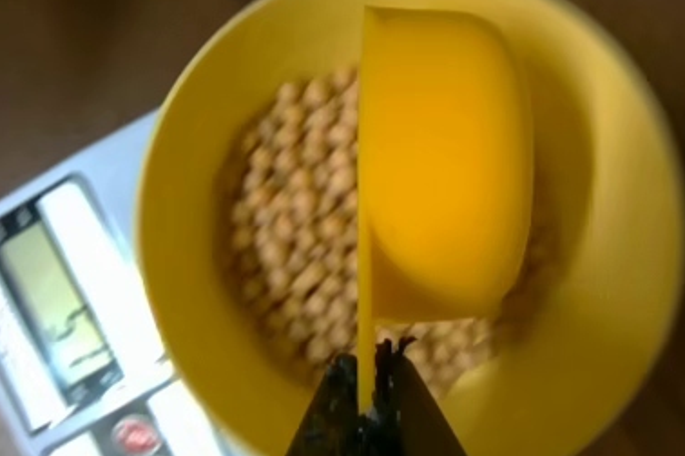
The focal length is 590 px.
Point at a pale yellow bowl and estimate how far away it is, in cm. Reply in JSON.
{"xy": [535, 402], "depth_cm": 13.7}
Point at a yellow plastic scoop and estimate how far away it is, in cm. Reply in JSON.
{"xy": [448, 134], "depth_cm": 9.0}
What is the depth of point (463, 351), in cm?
15.4
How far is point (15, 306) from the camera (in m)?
0.188
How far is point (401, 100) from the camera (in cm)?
9.2
